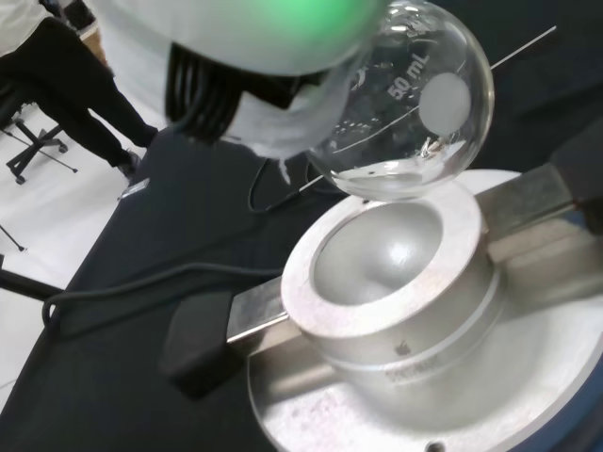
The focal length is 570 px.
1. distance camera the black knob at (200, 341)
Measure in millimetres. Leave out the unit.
225
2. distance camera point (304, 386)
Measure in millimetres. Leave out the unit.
213
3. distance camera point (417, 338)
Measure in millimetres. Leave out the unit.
180
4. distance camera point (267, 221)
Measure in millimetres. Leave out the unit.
494
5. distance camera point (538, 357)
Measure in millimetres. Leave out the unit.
174
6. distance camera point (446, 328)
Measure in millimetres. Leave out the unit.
181
